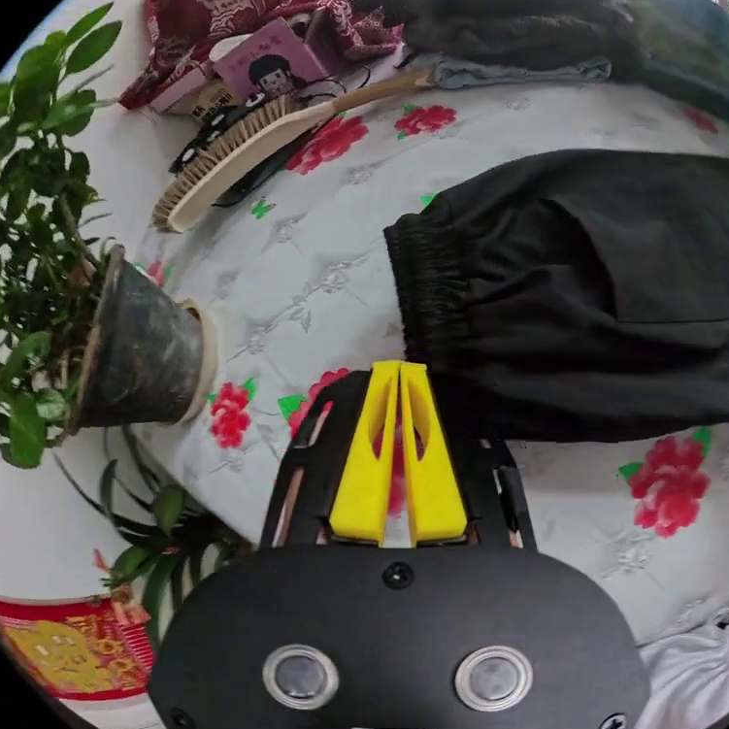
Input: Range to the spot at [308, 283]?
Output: 27.2 cm
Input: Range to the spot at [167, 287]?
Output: 44.8 cm
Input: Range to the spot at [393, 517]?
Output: 19.1 cm
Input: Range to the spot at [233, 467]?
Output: 27.2 cm
